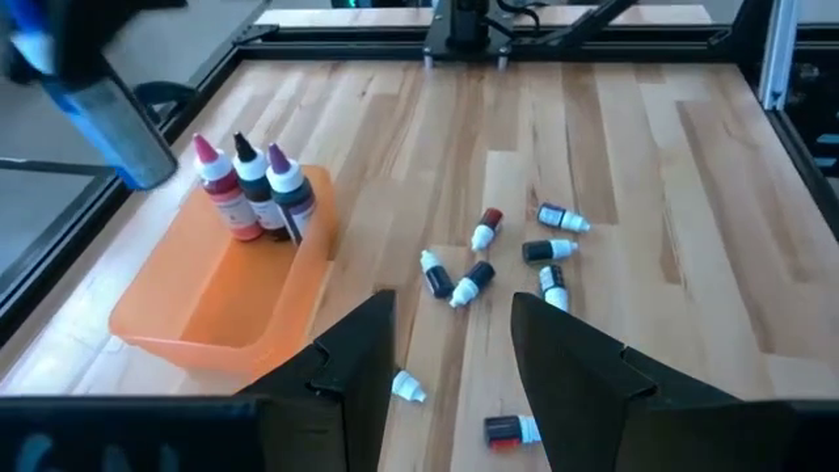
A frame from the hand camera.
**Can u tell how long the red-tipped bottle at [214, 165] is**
approximately 0.107 meters

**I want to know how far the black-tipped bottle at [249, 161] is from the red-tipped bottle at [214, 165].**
approximately 0.031 meters

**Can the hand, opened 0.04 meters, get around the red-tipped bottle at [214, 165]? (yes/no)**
yes

